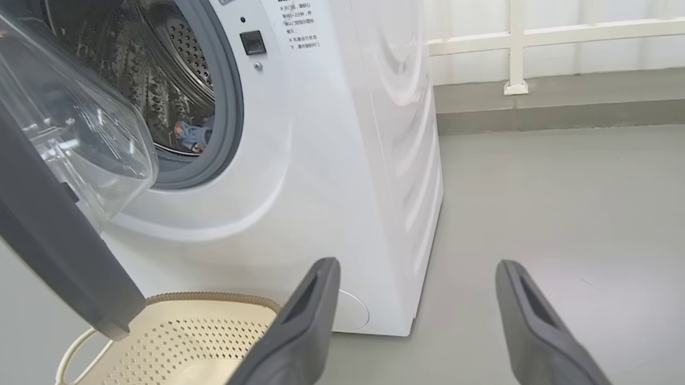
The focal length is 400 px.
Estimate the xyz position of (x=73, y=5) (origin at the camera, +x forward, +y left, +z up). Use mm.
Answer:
(588, 361, 254)

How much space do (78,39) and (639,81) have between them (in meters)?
1.239

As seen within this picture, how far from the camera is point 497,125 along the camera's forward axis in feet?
3.411

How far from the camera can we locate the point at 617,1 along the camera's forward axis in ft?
2.993

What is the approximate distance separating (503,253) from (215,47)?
1.796 feet

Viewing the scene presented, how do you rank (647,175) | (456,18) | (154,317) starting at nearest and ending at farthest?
(154,317) → (647,175) → (456,18)

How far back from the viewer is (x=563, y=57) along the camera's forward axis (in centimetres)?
106.7

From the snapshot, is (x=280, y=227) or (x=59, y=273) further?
(x=280, y=227)

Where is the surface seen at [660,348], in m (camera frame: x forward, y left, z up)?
(0.446, -0.414, -0.205)

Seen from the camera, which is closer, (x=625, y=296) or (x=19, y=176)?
(x=19, y=176)

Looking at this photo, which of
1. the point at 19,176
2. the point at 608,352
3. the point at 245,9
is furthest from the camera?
the point at 608,352

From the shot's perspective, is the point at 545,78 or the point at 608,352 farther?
the point at 545,78

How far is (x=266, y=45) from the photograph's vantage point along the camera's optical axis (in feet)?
1.305

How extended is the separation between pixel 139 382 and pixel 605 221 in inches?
32.32

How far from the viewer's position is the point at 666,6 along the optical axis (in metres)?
0.869

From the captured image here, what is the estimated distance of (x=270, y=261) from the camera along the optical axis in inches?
21.68

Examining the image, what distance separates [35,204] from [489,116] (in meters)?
0.997

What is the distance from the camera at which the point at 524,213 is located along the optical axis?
0.751m

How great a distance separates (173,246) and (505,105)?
33.94 inches

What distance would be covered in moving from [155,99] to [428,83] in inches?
17.39

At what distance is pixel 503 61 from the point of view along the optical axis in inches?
42.73

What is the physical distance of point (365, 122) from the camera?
1.353 ft

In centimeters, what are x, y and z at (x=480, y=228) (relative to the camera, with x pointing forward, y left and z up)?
(74.7, -27.4, -7.1)
